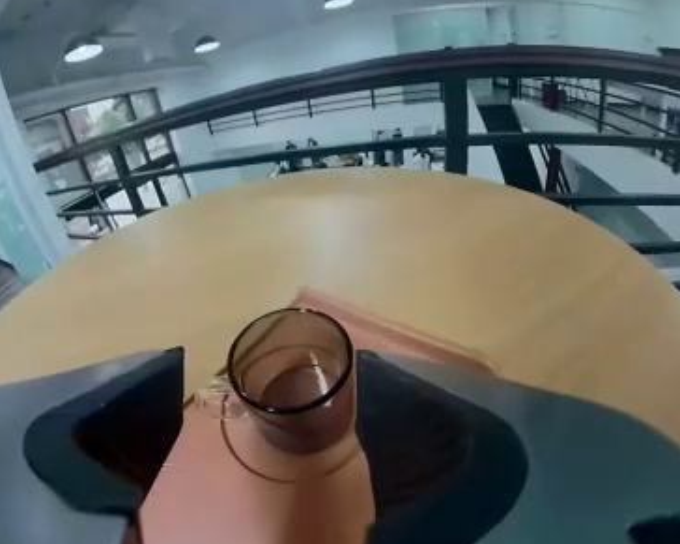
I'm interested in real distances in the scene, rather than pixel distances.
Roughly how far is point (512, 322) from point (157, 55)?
499.8cm

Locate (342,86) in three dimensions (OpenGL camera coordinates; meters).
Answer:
(0.027, 0.469, -0.637)

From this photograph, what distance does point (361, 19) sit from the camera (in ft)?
13.234

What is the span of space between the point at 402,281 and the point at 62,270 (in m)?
0.609

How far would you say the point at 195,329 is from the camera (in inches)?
11.16

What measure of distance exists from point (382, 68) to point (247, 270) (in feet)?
1.945

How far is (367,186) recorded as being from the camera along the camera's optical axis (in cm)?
54.6

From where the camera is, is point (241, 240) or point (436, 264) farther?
point (241, 240)

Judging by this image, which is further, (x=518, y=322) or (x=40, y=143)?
(x=40, y=143)

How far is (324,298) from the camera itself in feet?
0.989

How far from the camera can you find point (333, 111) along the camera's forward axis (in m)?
5.360

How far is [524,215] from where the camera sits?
39.3 centimetres

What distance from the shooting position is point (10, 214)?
93.1 cm

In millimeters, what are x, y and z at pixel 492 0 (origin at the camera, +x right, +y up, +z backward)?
(3107, 4540, -3571)

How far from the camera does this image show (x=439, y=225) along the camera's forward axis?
0.403 metres

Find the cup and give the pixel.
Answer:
(294, 382)

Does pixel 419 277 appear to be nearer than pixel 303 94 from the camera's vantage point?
Yes

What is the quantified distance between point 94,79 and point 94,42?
5.155 feet
